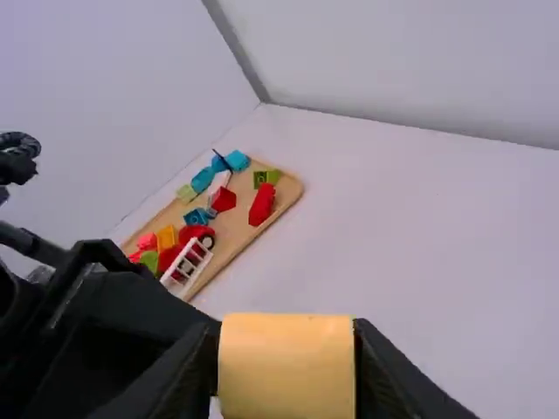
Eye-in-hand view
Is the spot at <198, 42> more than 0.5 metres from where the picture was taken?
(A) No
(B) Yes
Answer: (B) Yes
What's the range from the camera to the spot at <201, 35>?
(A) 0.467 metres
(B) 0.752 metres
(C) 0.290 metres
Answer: (B) 0.752 metres
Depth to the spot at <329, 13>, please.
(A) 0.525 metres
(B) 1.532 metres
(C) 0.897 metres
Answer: (A) 0.525 metres
